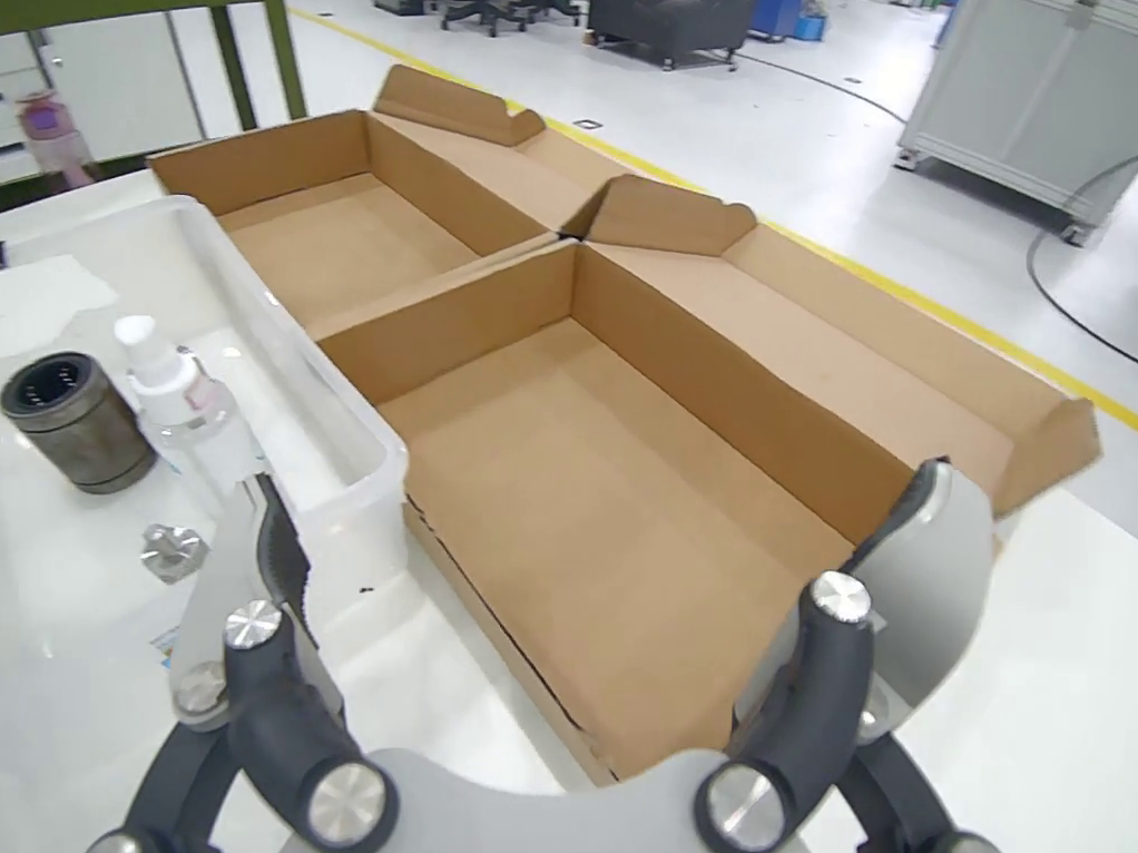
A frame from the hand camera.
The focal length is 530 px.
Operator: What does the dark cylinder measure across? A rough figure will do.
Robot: Approximately 51 mm.
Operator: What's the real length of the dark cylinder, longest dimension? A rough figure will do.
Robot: Approximately 85 mm.
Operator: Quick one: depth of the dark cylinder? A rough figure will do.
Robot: Approximately 275 mm.
